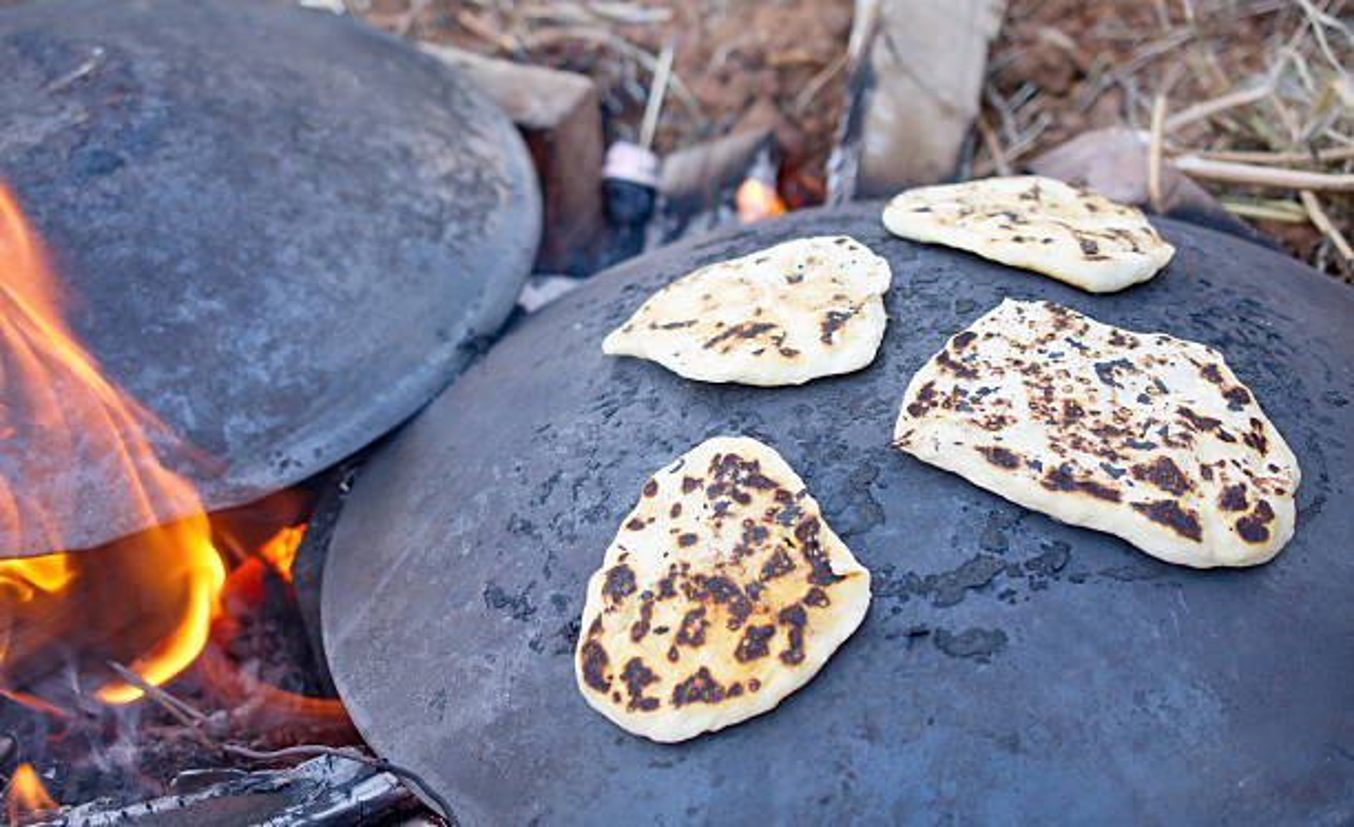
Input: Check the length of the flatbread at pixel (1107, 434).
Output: roughly 0.165m
